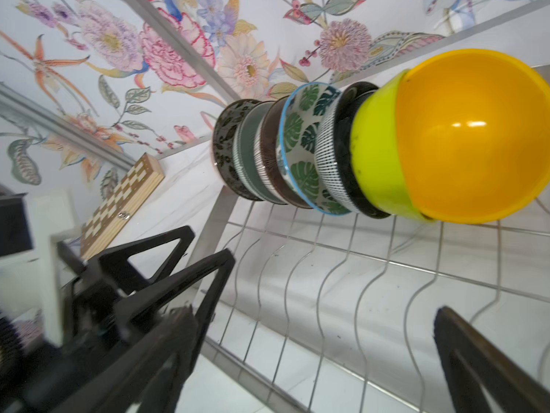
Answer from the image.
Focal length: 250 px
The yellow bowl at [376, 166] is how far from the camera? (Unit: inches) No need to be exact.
Its depth is about 6 inches.
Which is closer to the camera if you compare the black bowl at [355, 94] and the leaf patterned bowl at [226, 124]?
That would be the black bowl.
